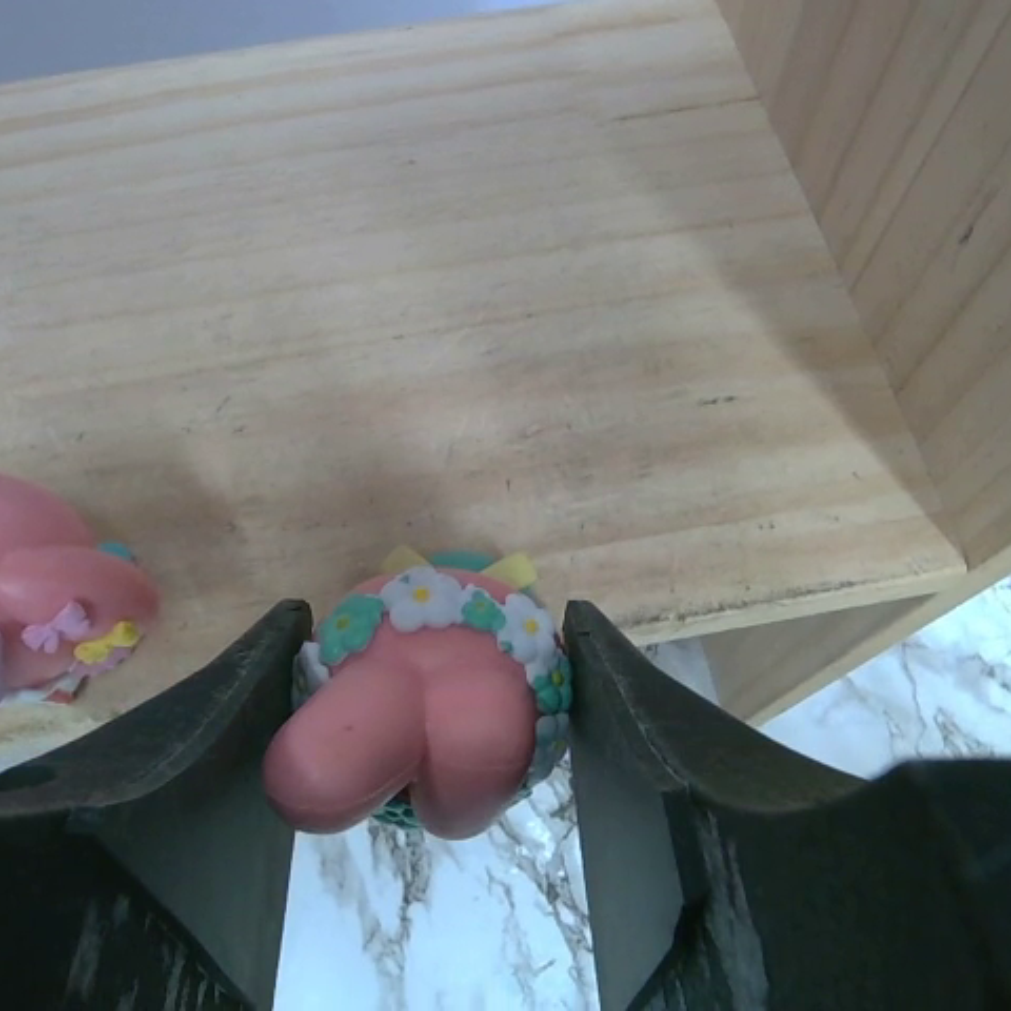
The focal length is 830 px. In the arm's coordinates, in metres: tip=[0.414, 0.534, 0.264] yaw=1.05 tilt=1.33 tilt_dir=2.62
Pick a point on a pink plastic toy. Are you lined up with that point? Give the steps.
Pink plastic toy: at (432, 683)
Where the gripper would land if it went straight down: (439, 619)
Gap right in the image ≈ 0.001 m
Gap up in the image ≈ -0.019 m
Image right, in the arm's axes = (cos(yaw), sin(yaw)) = (cos(1.05), sin(1.05)) = (0.498, 0.867)
Image up, in the arm's axes = (-sin(yaw), cos(yaw)) = (-0.867, 0.498)
Move = gap right · image right + gap up · image up = 0.001 · (0.498, 0.867) + (-0.019) · (-0.867, 0.498) = (0.017, -0.009) m
Goal = tip + move = (0.414, 0.534) + (0.017, -0.009) = (0.431, 0.525) m
Length of the move = √(0.017² + (-0.009)²) = 0.019 m
Lined up (within 0.02 m)? 0.019 < 0.02, so yes
